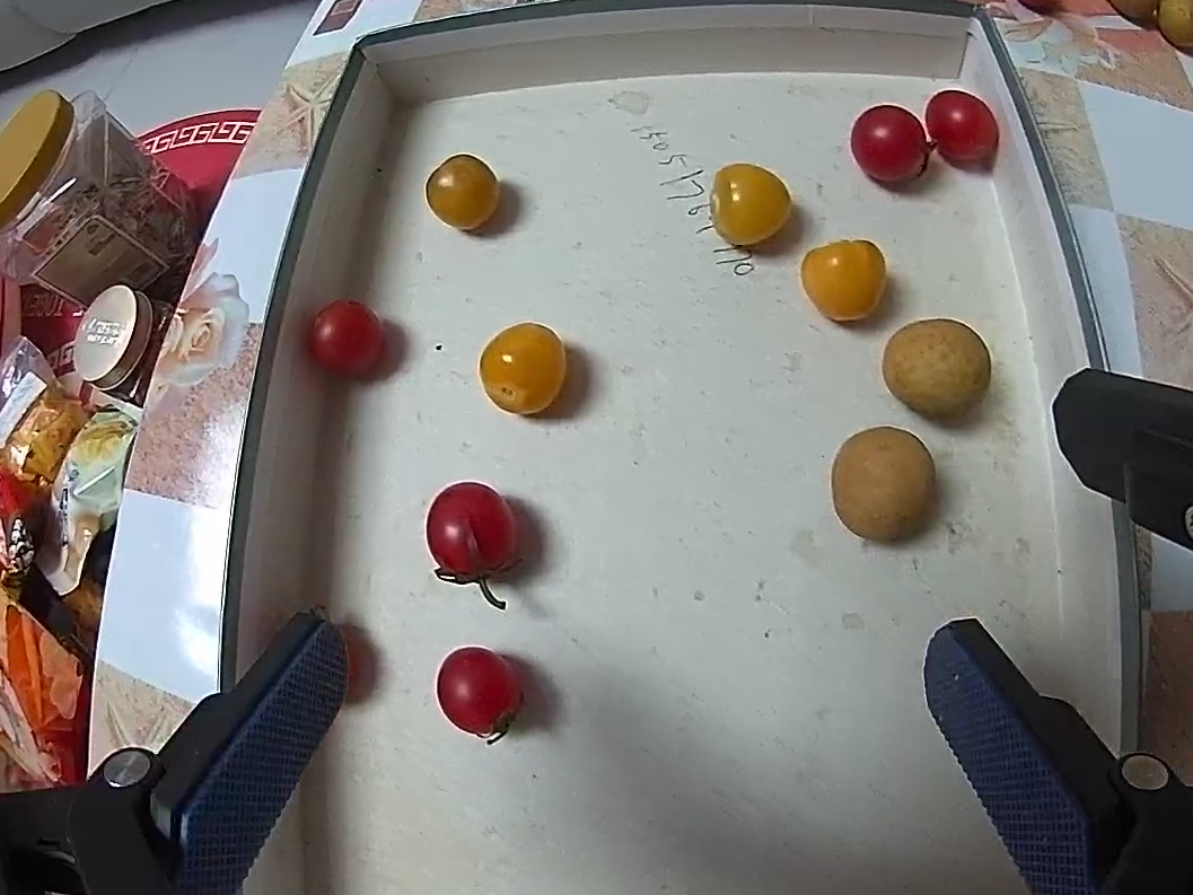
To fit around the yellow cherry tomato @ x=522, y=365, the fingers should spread 2.2 centimetres.
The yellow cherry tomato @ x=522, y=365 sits 16.8 centimetres from the camera.
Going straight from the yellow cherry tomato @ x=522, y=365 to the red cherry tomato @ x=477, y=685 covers 7.7 centimetres.
